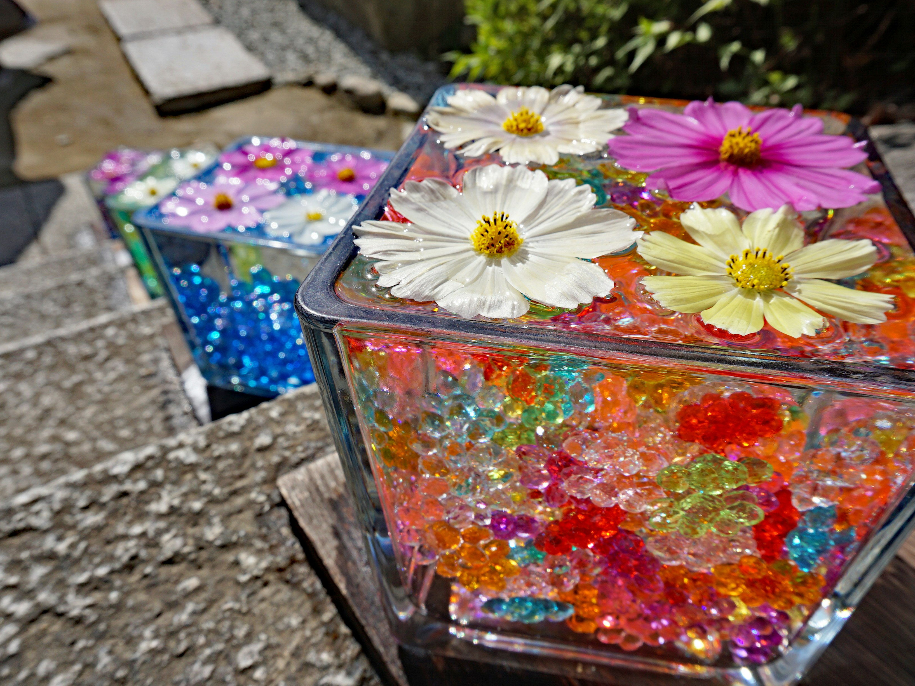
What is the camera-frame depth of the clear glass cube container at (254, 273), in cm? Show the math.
Edge pixels: (264, 137), (264, 397)
Physical size parallel to the image plane ~ 13.8 cm
Size in the image = 397 - 137 = 260 px
Focal length ~ 610 px
Depth = focal length * physical size / size in the image = 610 * 13.8 / 260 = 32.4 cm
